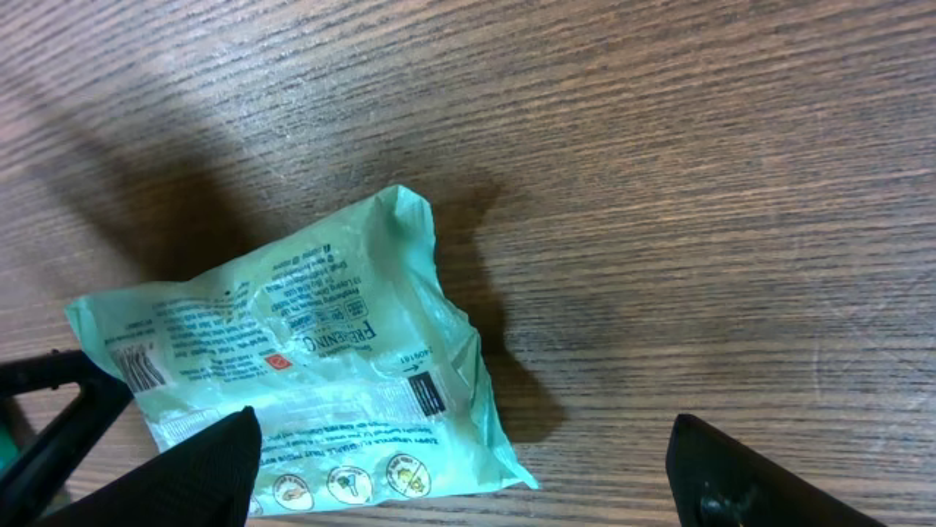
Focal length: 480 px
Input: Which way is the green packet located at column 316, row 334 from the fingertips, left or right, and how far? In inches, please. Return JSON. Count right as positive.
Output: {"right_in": -1.3}
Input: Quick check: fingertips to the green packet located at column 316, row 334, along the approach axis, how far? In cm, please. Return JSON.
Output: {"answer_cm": 2.0}
